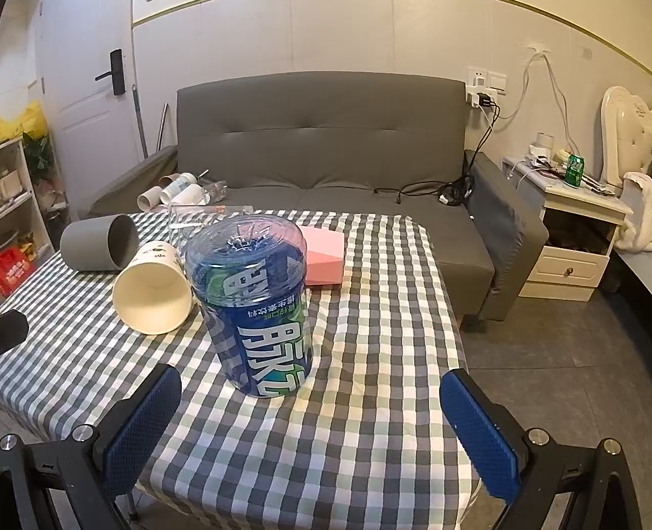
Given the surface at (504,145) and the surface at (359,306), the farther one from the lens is the surface at (504,145).
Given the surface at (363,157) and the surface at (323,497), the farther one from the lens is the surface at (363,157).
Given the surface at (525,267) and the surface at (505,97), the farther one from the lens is the surface at (505,97).
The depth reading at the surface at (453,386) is 9.4 cm.
